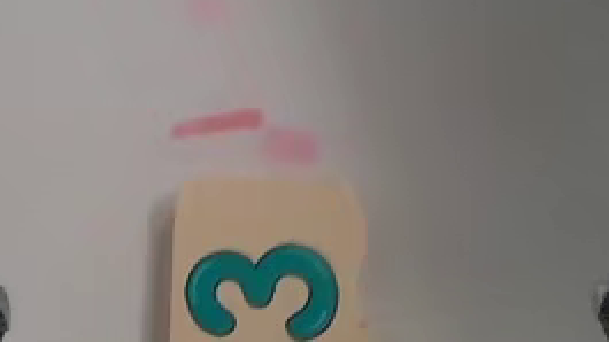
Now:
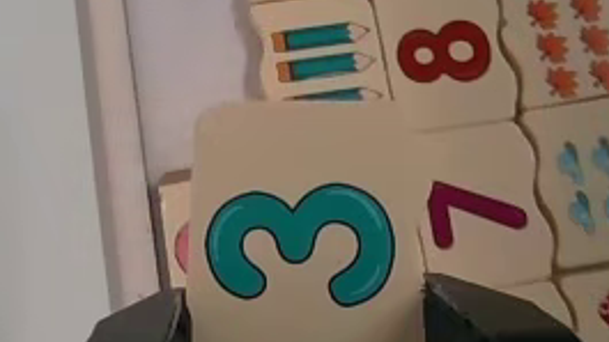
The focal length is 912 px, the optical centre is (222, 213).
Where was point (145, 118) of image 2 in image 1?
out of view
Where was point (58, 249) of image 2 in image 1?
out of view
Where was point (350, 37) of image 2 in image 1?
out of view
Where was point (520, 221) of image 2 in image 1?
out of view
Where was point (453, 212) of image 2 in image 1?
out of view
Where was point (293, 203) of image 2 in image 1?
out of view
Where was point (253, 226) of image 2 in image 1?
out of view
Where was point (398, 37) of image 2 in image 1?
out of view
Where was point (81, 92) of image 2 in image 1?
out of view
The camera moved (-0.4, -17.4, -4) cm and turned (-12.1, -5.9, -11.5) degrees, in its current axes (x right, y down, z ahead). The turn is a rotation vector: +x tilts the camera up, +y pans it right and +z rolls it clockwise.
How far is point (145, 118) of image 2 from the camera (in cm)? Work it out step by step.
Match in image 1: out of view, so can't triangulate
Estimated depth ≈ 20.6 cm
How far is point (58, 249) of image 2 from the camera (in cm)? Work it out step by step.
Match in image 1: out of view, so can't triangulate
Estimated depth ≈ 20.0 cm
